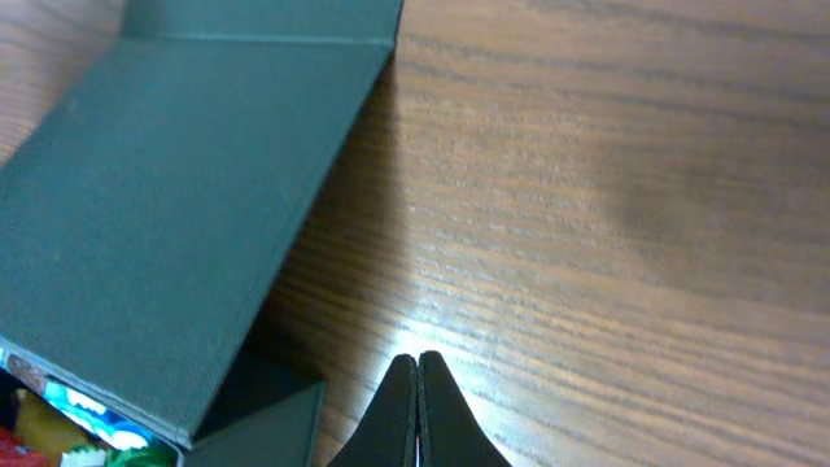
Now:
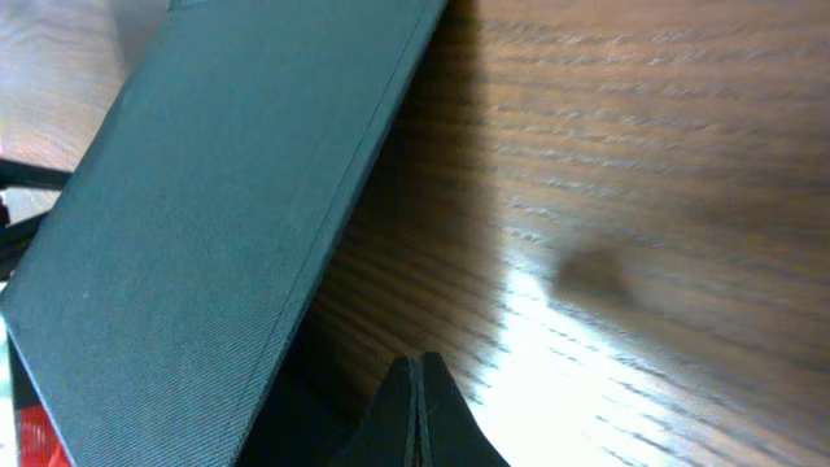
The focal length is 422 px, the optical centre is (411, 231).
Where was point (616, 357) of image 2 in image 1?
[472, 276]
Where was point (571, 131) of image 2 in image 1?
[448, 151]
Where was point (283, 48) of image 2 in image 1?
[259, 82]
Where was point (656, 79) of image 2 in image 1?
[490, 127]
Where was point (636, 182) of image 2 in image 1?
[481, 179]
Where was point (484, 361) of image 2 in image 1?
[394, 295]
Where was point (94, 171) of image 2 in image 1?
[38, 159]
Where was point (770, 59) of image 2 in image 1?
[535, 123]
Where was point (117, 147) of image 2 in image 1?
[70, 140]
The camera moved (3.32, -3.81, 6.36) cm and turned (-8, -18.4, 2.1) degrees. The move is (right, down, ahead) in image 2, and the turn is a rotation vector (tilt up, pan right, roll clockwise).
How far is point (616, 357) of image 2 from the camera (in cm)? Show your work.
In image 1: (472, 276)
Lens distortion: small
Without the rotation = (472, 276) rotated by (8, 18.4, -2.1) degrees = (623, 213)
Disparity in y = 213 - 357 = -144 px
Pixels from centre = 213 - 231 = -18 px
Depth = (focal length * move down - pixels from centre * move ahead) / disparity = (422 * (-3.81) - (-18) * 6.36) / (-144) = (-1607.82 - (-114.48)) / (-144) = -1493.34 / (-144) = 10.4 cm
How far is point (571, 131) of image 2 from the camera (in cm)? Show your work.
In image 1: (448, 151)
Lens distortion: small
Without the rotation = (448, 151) rotated by (8, 18.4, -2.1) degrees = (594, 73)
Disparity in y = 73 - 131 = -58 px
Pixels from centre = 73 - 231 = -158 px
Depth = (focal length * move down - pixels from centre * move ahead) / disparity = (422 * (-3.81) - (-158) * 6.36) / (-58) = (-1607.82 - (-1004.88)) / (-58) = -602.94 / (-58) = 10.4 cm
